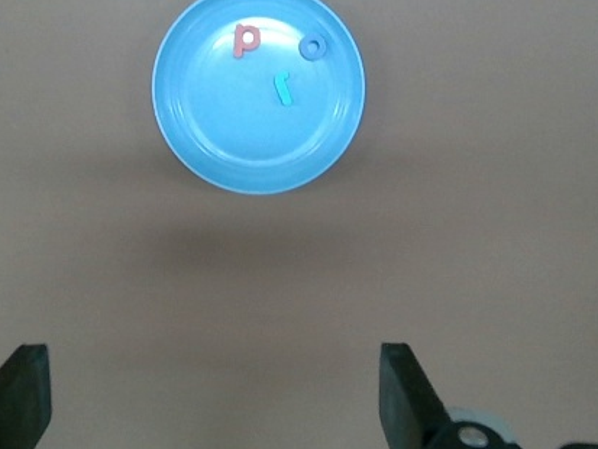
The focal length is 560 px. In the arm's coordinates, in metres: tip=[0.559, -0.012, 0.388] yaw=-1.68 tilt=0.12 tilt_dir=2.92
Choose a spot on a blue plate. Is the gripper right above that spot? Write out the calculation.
Blue plate: pixel (258, 86)
Spot straight below the gripper: (246, 123)
Offset right in the picture: about 0.012 m
Offset up in the picture: about 0.037 m
Picture right, in the arm's axes = (cos(yaw), sin(yaw)) = (cos(-1.68), sin(-1.68)) = (-0.109, -0.994)
Picture up, in the arm's axes = (-sin(yaw), cos(yaw)) = (0.994, -0.109)
Move = offset right * picture right + offset up * picture up = 0.012 * (-0.109, -0.994) + 0.037 * (0.994, -0.109) = (0.035, -0.016) m
New position = tip + move = (0.559, -0.012) + (0.035, -0.016) = (0.594, -0.028) m
Length of the move = sqrt(0.035^2 + (-0.016)^2) = 0.038 m
Lined up (within 0.02 m)? 0.038 >= 0.02, so no
